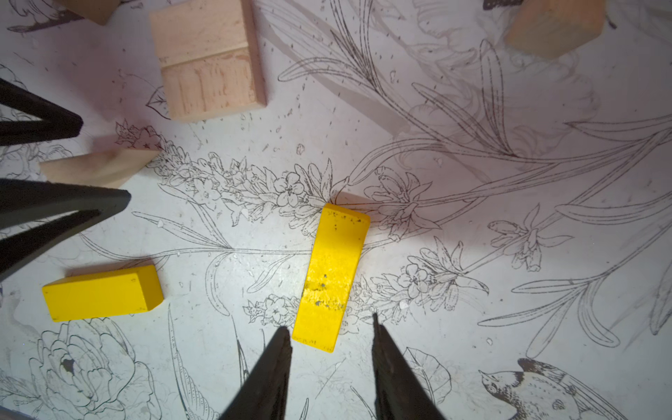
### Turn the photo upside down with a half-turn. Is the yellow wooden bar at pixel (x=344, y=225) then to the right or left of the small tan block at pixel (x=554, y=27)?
Right.

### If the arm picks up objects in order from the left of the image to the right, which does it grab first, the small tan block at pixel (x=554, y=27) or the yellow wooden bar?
The yellow wooden bar.

